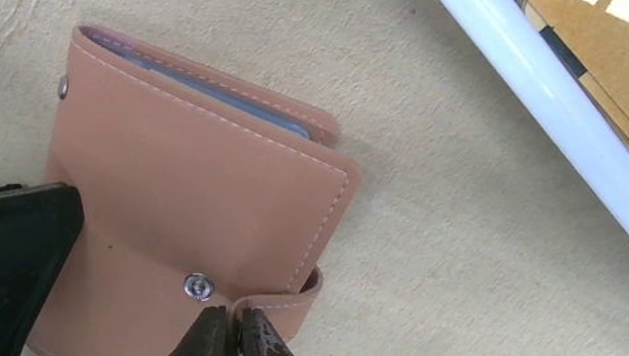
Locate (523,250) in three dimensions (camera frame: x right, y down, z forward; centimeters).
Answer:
(5.9, 2.1, 17.1)

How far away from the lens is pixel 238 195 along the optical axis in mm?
145

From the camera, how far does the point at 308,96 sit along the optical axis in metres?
0.154

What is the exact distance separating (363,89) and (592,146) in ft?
0.190

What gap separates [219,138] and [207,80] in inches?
0.77

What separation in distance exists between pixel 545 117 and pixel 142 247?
10.3 centimetres

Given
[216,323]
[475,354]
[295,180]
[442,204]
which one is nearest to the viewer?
[216,323]

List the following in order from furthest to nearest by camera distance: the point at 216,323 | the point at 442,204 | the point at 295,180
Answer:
the point at 442,204, the point at 295,180, the point at 216,323

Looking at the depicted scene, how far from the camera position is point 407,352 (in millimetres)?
189

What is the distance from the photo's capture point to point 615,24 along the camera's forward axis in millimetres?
115

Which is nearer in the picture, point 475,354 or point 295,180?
point 295,180

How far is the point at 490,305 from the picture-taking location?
0.179 metres

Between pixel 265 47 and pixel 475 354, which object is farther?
pixel 475 354

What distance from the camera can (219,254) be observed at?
0.497ft

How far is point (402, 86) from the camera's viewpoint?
15.2cm

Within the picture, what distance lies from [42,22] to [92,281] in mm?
73

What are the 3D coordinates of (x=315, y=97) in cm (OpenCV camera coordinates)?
(0.0, -2.1, 15.4)

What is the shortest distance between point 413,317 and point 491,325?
0.024 m

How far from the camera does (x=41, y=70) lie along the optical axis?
152mm

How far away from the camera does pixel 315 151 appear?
140 millimetres

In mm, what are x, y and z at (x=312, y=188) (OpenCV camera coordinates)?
(-1, 3, 143)

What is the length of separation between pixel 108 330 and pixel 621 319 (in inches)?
6.09

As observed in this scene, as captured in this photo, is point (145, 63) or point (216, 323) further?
point (145, 63)
